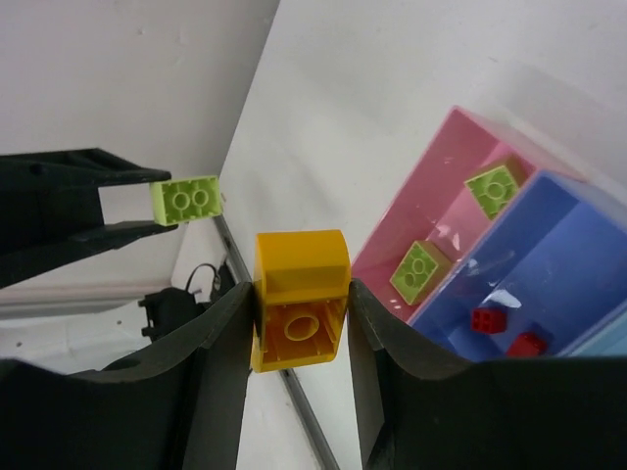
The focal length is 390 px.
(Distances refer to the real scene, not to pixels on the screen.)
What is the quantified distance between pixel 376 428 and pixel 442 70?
34.4cm

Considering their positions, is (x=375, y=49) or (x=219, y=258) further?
(x=219, y=258)

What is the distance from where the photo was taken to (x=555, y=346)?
10.17 inches

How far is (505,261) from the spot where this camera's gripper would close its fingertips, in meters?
0.180

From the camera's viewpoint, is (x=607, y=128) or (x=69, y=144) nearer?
(x=607, y=128)

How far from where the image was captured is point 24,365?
35mm

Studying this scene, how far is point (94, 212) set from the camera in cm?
31.3

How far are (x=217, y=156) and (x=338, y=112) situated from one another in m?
0.429

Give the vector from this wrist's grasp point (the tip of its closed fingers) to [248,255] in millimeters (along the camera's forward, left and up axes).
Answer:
(489, 105, -9)

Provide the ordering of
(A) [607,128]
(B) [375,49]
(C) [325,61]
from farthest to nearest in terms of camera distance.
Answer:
(C) [325,61]
(B) [375,49]
(A) [607,128]

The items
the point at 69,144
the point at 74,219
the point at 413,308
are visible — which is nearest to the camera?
the point at 74,219

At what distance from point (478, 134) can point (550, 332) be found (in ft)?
0.479

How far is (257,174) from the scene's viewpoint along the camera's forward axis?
2.044 ft

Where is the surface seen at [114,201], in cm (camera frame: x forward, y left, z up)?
(77.4, 40.5, 7.4)

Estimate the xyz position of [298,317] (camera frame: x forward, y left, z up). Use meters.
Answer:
(0.146, 0.006, -0.030)

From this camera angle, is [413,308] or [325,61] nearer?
[413,308]

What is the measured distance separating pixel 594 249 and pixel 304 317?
8.11 inches

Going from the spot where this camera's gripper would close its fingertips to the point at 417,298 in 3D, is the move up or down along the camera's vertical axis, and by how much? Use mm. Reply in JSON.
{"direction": "down", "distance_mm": 32}

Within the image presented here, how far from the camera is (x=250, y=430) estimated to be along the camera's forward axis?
2.011 ft

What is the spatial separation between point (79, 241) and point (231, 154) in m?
0.464

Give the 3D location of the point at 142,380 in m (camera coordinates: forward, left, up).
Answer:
(0.055, 0.025, -0.021)

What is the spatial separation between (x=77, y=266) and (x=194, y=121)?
40.9cm

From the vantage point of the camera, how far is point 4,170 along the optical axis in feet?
0.781

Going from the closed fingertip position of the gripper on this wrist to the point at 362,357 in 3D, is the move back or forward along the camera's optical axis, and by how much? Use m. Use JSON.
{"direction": "back", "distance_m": 0.058}

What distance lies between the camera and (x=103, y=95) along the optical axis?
2.089 ft

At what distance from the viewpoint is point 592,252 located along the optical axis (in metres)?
0.244

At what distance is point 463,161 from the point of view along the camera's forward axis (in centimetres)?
29.2
